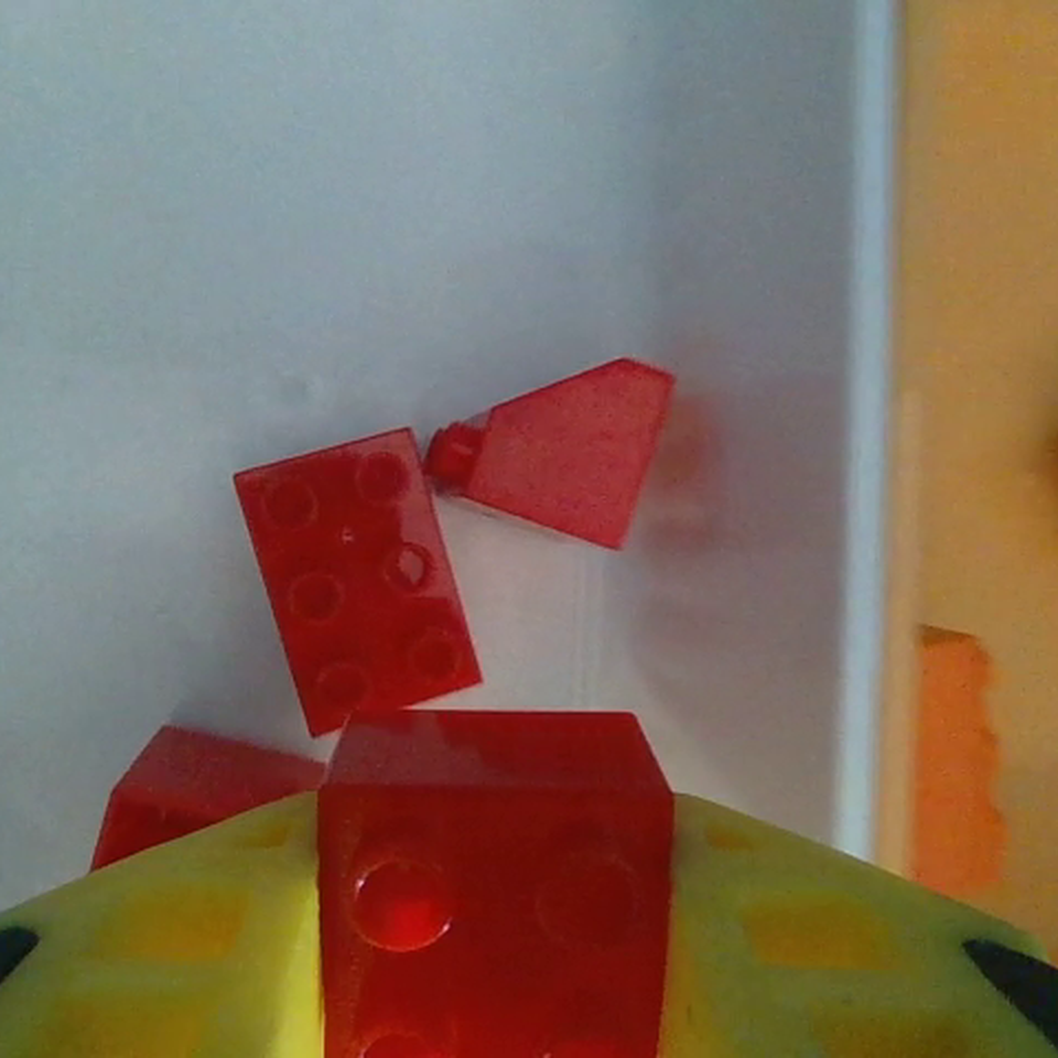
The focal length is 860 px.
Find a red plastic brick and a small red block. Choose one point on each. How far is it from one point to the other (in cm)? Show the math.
Red plastic brick: at (494, 843), depth ≈ 7.2 cm
Small red block: at (342, 527), depth ≈ 14.8 cm
Difference in the image plane ≈ 3.6 cm
Depth difference = 14.8 − 7.2 = 7.6 cm
Total distance = √(difference in the image plane² + depth difference²) = √(3.6² + 7.6²) = 8.4 cm
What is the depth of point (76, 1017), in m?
0.053
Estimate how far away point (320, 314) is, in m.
0.166
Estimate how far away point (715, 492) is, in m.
0.151
